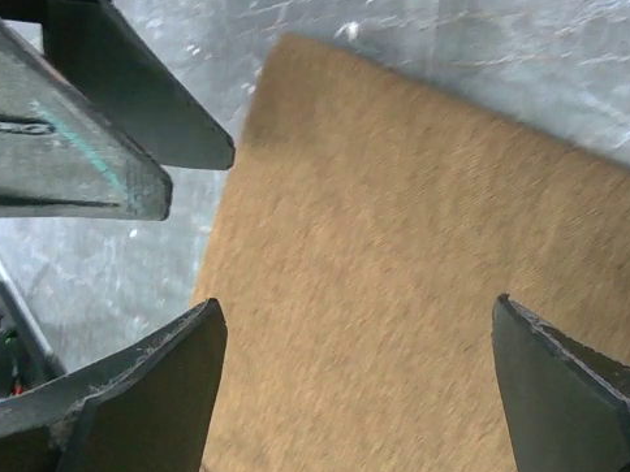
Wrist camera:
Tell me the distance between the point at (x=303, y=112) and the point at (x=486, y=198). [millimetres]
104
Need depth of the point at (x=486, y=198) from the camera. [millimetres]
194
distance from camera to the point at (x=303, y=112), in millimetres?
262
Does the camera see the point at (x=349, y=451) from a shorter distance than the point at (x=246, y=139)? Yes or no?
yes
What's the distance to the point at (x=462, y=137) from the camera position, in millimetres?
201
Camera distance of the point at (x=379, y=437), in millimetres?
228
